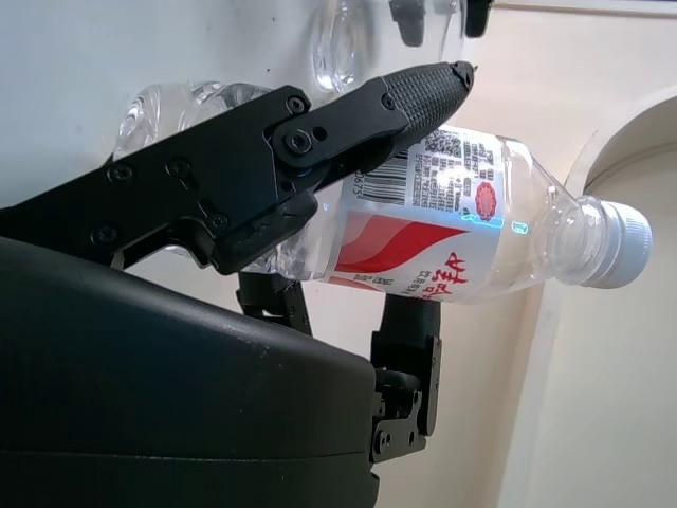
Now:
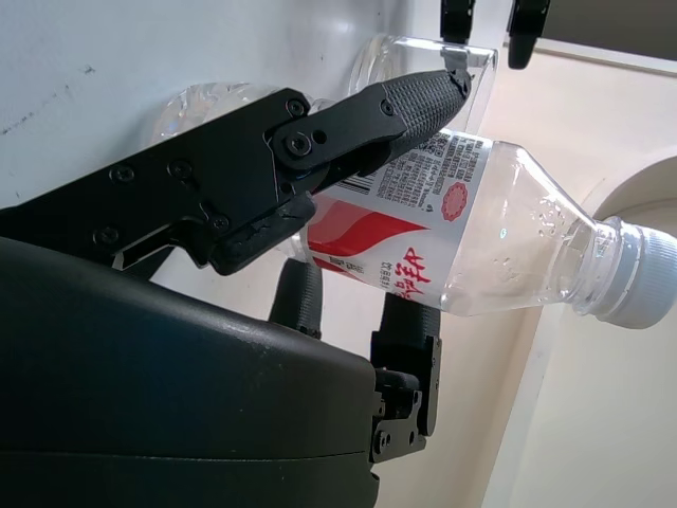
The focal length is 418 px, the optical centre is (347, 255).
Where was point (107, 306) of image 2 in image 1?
on the gripper
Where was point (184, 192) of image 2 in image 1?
on the gripper
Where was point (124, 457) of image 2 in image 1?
on the gripper
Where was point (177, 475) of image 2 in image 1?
on the gripper
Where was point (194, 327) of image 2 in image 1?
on the gripper
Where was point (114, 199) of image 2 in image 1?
on the gripper
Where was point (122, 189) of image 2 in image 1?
on the gripper
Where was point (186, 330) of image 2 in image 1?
on the gripper
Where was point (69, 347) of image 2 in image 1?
on the gripper
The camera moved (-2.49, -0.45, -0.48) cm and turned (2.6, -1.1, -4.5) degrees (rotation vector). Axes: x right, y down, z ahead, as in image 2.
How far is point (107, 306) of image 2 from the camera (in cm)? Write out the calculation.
In image 1: it moves with the camera, so can't triangulate
Estimated depth ≈ 5.1 cm
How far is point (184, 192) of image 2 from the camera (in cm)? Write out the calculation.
In image 1: it moves with the camera, so can't triangulate
Estimated depth ≈ 7.3 cm
